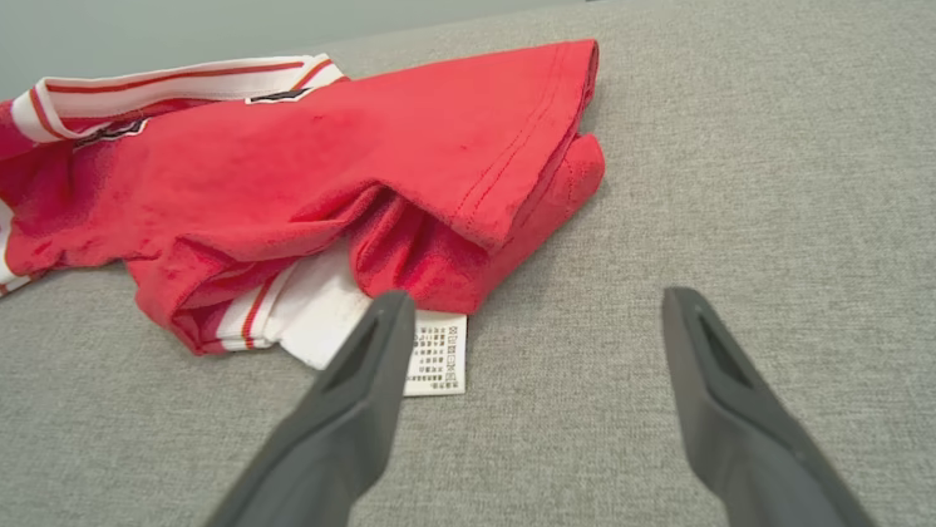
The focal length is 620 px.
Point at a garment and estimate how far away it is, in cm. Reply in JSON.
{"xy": [205, 170], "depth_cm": 27.5}
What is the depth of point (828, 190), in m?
0.230
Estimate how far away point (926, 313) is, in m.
0.188
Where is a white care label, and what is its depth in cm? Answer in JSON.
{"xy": [439, 326], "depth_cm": 21.1}
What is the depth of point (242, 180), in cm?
26.6
